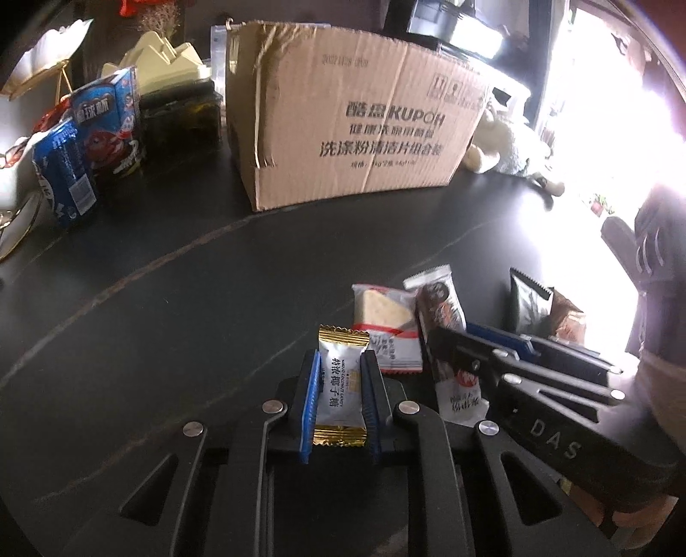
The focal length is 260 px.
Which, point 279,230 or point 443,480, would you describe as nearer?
point 443,480

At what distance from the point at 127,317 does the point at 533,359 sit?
9.79 inches

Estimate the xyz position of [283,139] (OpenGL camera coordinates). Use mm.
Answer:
(-39, 105, -158)

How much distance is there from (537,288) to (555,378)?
0.550 ft

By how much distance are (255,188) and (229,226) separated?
3.7 centimetres

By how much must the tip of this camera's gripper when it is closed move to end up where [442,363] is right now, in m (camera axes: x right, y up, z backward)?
(0.059, -0.007, -0.007)

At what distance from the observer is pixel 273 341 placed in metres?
0.14

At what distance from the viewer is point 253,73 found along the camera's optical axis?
109 millimetres

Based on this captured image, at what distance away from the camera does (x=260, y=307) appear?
15.6cm

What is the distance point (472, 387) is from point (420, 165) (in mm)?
214

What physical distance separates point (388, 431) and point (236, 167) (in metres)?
0.28

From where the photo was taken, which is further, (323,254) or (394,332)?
(323,254)

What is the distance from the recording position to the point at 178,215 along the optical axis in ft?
0.63

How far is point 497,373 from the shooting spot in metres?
0.09

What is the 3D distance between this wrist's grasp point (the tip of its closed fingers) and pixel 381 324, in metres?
0.04

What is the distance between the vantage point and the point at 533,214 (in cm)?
31.6

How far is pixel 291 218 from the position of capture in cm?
20.7

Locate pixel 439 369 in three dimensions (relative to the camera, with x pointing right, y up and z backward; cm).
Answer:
(5.7, -4.4, -13.8)

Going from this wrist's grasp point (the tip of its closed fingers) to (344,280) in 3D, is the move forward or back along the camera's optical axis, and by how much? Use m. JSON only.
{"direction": "forward", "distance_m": 0.048}

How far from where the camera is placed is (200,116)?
0.780 feet

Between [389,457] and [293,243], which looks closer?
[389,457]

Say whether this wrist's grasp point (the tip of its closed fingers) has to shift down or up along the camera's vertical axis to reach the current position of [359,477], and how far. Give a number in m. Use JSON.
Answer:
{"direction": "down", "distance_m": 0.059}

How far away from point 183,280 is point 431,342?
0.16 m

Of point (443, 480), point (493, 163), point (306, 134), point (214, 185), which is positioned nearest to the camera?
point (443, 480)

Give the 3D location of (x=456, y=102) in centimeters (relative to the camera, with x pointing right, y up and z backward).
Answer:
(10.8, 17.4, -17.9)

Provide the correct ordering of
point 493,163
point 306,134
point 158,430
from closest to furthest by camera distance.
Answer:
point 158,430 → point 306,134 → point 493,163

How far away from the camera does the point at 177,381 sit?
120mm
